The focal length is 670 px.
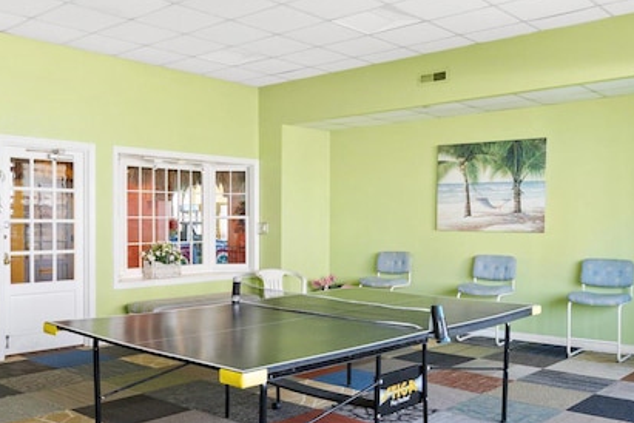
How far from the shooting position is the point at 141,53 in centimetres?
680

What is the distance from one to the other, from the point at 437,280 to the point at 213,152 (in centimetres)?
304

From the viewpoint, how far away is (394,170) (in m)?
8.37

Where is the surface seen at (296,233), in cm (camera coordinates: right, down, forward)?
(-26, 29, 851)

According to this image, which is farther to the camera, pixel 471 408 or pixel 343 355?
pixel 471 408

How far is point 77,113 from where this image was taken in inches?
260

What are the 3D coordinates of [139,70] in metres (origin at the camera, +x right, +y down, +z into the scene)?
(-1.92, -1.52, 7.20)

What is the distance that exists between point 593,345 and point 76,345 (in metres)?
5.26

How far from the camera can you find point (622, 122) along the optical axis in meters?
6.88

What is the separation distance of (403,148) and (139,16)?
3780 mm

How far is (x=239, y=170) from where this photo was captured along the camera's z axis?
8518mm

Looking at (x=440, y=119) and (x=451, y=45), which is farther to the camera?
(x=440, y=119)

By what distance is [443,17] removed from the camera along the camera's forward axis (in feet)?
19.2

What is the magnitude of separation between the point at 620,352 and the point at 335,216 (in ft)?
12.2

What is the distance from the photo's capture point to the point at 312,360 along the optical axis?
2798 millimetres

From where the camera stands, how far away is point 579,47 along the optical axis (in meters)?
6.16

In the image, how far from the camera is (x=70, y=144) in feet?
21.5

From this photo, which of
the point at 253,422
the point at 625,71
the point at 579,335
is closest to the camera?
the point at 253,422

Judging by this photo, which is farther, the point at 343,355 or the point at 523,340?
the point at 523,340

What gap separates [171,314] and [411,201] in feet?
15.2

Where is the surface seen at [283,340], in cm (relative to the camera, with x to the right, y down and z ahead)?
(-17, 63, 324)

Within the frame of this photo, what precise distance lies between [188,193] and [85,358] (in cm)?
255

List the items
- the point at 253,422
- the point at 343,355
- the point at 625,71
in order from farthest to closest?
the point at 625,71 → the point at 253,422 → the point at 343,355
